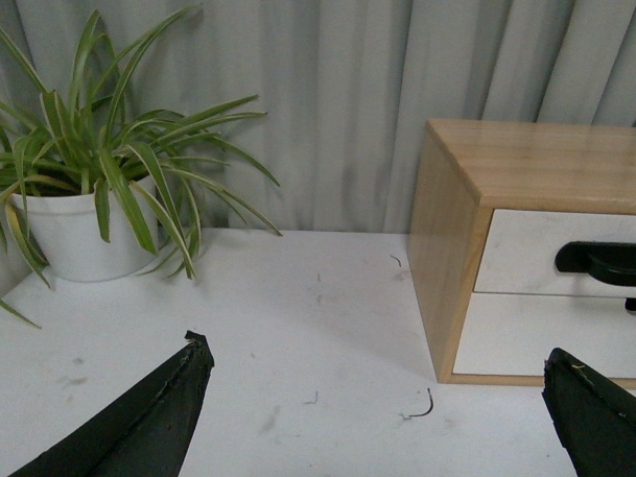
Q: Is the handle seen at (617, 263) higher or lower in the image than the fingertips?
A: higher
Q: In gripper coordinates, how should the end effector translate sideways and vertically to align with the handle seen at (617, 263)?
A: right 0.214 metres, then down 0.097 metres
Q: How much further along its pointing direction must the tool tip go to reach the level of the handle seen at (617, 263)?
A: 0.199 metres
